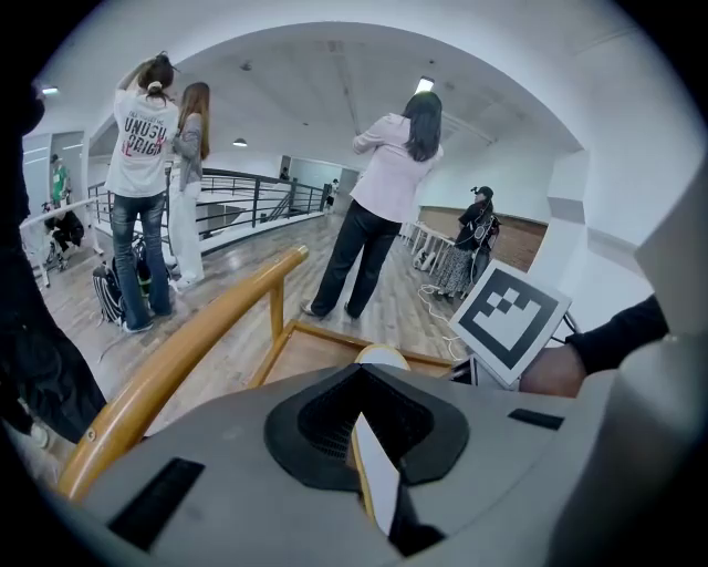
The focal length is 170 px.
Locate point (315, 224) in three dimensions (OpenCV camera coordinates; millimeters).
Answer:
(-1142, -1652, 4459)

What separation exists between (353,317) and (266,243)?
192.5cm

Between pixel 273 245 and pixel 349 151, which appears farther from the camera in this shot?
pixel 349 151

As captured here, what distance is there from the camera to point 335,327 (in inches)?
49.46

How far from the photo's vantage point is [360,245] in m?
1.080

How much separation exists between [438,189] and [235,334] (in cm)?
532.9

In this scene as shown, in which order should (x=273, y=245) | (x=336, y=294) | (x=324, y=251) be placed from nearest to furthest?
(x=336, y=294)
(x=273, y=245)
(x=324, y=251)

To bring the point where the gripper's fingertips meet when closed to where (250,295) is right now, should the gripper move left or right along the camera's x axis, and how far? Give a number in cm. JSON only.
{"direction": "left", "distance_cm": 11.2}

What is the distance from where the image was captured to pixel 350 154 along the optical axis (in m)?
4.665

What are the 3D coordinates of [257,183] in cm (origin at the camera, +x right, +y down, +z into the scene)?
(-162.4, -163.6, 226.0)

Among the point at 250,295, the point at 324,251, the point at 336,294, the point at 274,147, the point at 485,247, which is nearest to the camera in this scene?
the point at 250,295

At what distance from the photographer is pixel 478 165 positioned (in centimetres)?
239.8

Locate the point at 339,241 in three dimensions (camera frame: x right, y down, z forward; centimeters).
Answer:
(-11.6, -27.2, 107.4)

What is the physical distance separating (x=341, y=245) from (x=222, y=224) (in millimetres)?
2369

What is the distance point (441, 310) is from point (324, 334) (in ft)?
6.515

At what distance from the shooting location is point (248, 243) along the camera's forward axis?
2207 mm

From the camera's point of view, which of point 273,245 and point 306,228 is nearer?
point 273,245

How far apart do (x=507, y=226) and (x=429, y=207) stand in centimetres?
326.2

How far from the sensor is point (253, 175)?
83.66 inches

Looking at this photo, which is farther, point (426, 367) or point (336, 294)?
point (336, 294)

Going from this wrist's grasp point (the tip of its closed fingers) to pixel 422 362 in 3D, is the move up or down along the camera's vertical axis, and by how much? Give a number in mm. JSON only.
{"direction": "down", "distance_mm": 99}

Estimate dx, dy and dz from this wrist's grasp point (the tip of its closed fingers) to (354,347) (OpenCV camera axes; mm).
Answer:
(-12, 61, 178)

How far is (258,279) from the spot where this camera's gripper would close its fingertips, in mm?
141

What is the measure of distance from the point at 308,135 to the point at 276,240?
429.3 cm

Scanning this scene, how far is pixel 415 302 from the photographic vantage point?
6.346 feet

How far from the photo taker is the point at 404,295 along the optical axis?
204.9 cm

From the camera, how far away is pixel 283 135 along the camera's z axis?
158.95 inches
